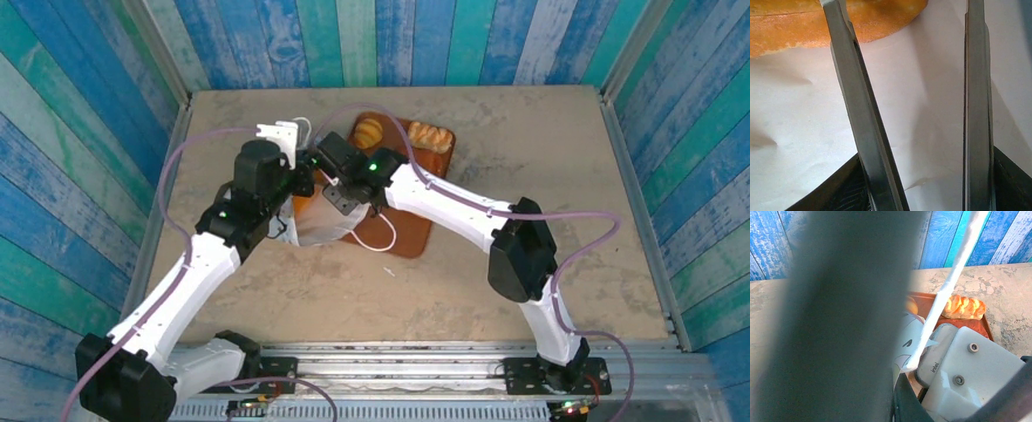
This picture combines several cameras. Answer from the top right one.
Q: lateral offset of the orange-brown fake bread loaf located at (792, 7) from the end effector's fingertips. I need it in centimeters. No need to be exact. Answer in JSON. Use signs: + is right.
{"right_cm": -8}
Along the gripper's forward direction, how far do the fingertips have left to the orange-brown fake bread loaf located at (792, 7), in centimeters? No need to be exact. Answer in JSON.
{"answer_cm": 7}
